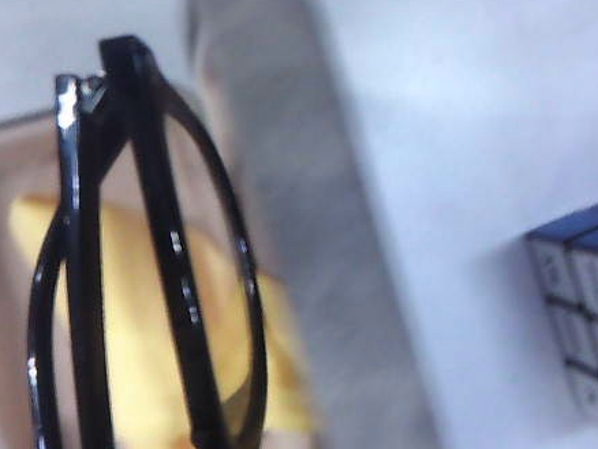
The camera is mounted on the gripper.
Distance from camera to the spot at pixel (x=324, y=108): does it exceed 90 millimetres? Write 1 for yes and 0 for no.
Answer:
1
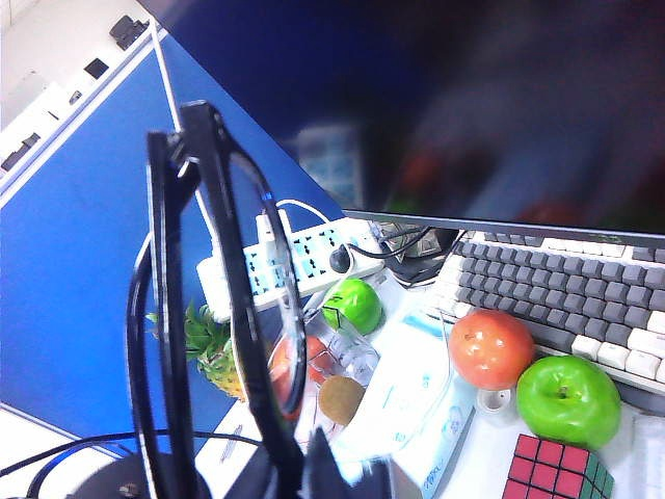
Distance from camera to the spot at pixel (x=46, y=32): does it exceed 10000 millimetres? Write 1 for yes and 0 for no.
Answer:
0
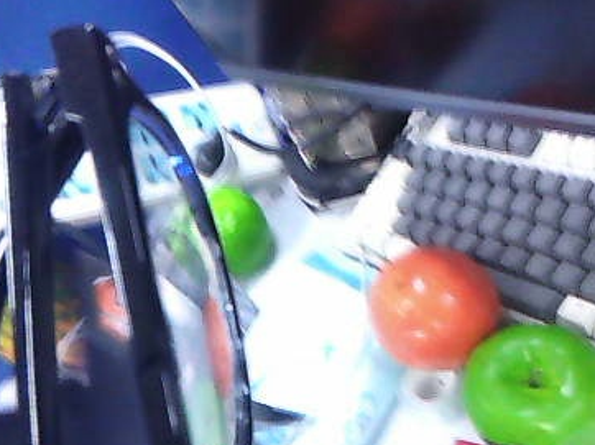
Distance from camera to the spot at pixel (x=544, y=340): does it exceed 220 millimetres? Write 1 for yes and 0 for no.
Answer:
1
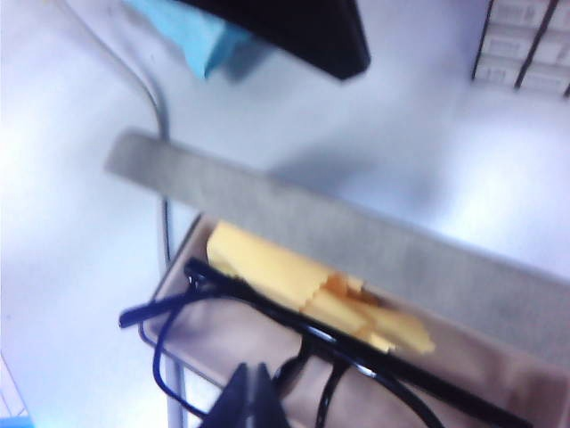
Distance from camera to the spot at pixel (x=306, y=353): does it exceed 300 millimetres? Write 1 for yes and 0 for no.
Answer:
0
